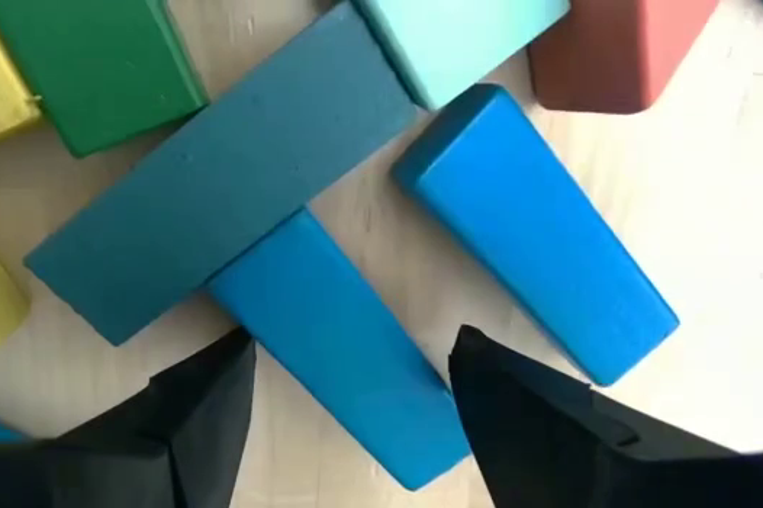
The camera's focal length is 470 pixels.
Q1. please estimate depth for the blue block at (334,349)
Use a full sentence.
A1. The camera is separated from the blue block at (334,349) by 9.8 centimeters.

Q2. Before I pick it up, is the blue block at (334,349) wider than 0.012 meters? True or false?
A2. True

